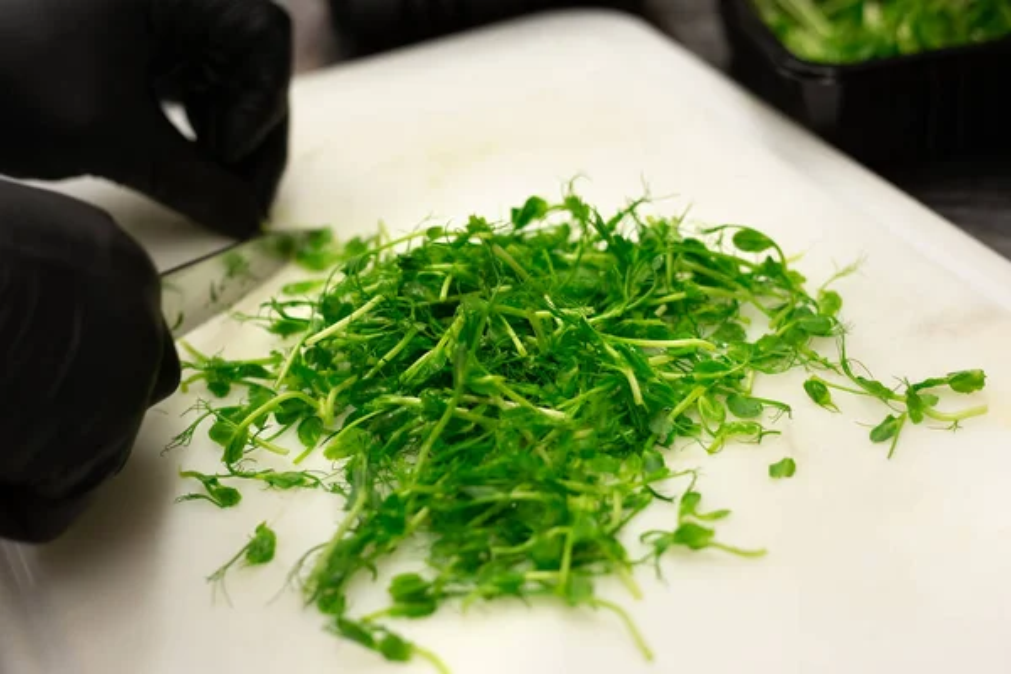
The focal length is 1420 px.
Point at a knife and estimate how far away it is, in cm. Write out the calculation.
Pixel: (224, 277)
Opposite edges: (162, 312), (324, 230)
Size in pixels = sqrt((324 - 162)^2 + (312 - 230)^2) = 182 px
Physical size: about 6.3 cm
Depth = focal length * physical size / size in pixels = 1420 * 6.3 / 182 = 49.2 cm
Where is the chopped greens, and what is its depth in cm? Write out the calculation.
Pixel: (521, 400)
Opposite edges: (184, 474), (979, 373)
Size in pixels = sqrt((979 - 184)^2 + (474 - 373)^2) = 801 px
Physical size: about 23.7 cm
Depth = focal length * physical size / size in pixels = 1420 * 23.7 / 801 = 42.0 cm
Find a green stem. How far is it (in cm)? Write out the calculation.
Pixel: (344, 320)
Opposite edges: (305, 344), (383, 297)
Size in pixels = sqrt((383 - 305)^2 + (344 - 297)^2) = 91 px
Physical size: about 2.8 cm
Depth = focal length * physical size / size in pixels = 1420 * 2.8 / 91 = 43.7 cm
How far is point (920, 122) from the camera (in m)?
0.544
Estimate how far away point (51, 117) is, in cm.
48.8
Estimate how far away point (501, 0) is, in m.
0.661
